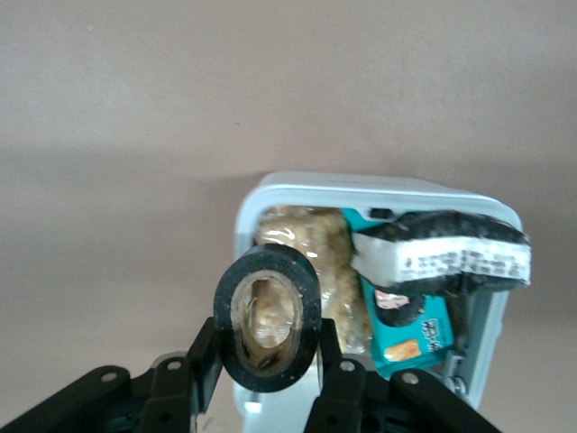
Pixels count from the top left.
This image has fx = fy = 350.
The direct distance between the black tape roll seen at (268,317) and the wrapper seen at (451,236) works out to 10.1 cm.
The z-distance from the camera to point (204,237) is 30.6 cm.
The black tape roll seen at (268,317) has a depth from the camera of 17.8 cm.
